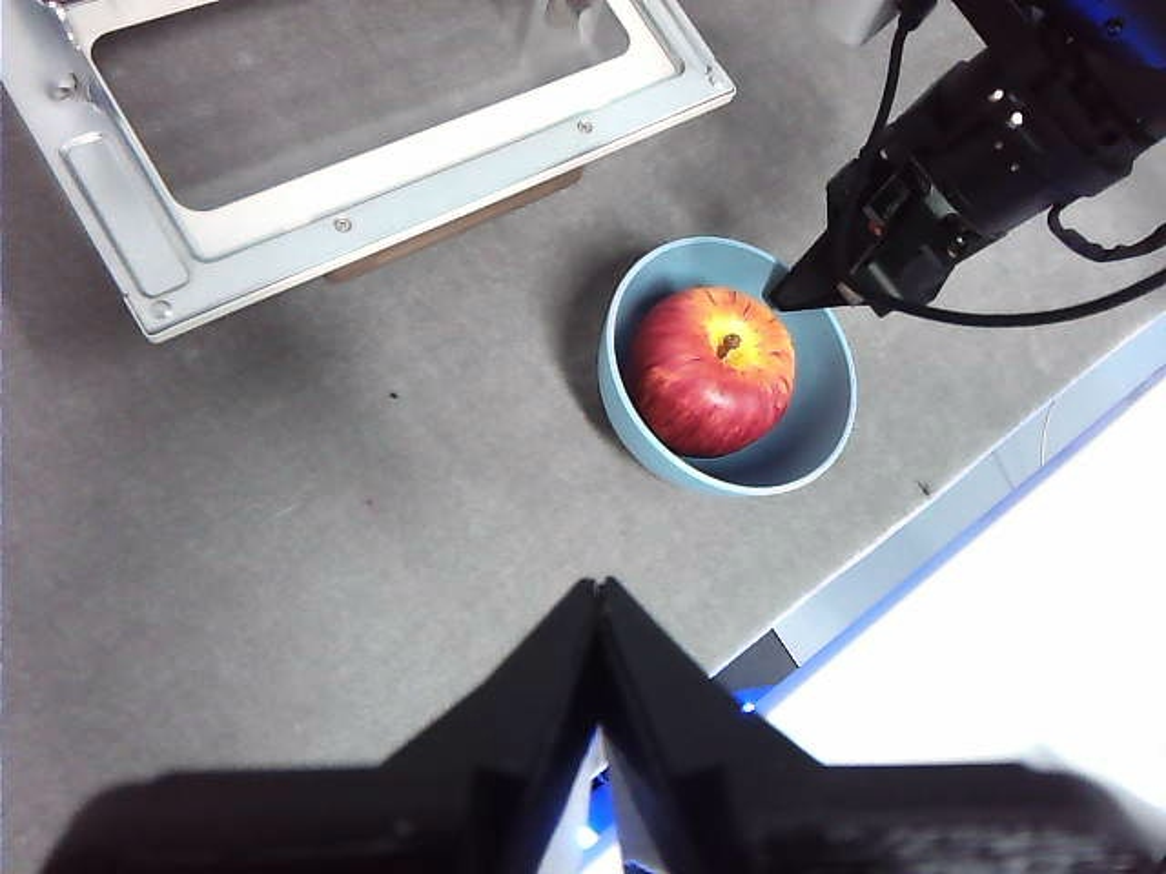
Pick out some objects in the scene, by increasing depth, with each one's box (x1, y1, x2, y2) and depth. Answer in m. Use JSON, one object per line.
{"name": "silver metal frame", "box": [2, 0, 734, 342], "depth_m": 0.312}
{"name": "red apple", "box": [629, 288, 794, 457], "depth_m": 0.346}
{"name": "blue bowl", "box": [598, 237, 856, 495], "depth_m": 0.381}

